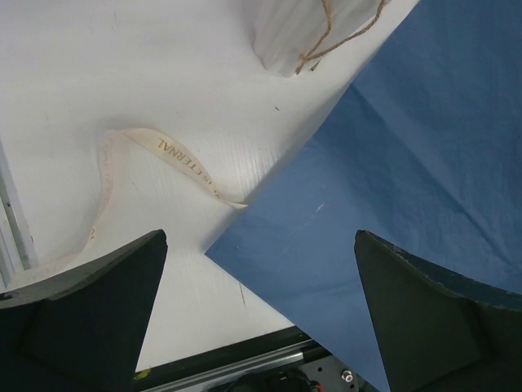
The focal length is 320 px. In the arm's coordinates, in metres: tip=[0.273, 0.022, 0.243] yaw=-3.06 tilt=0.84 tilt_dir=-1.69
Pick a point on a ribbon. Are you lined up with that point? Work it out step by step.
Ribbon: at (183, 163)
Where the gripper would land if it went straight down: (218, 202)
Gap right in the image: about -0.039 m
Gap up in the image: about 0.043 m
Image right, in the arm's axes = (cos(yaw), sin(yaw)) = (cos(-3.06), sin(-3.06)) = (-0.997, -0.082)
Image up, in the arm's axes = (-sin(yaw), cos(yaw)) = (0.082, -0.997)
Move = gap right * image right + gap up * image up = -0.039 * (-0.997, -0.082) + 0.043 * (0.082, -0.997) = (0.042, -0.040) m
Target = tip + move = (0.273, 0.022) + (0.042, -0.040) = (0.315, -0.018) m
Length of the move = sqrt(0.042^2 + (-0.040)^2) = 0.058 m
Lined up (within 0.02 m)? 0.058 >= 0.02, so no
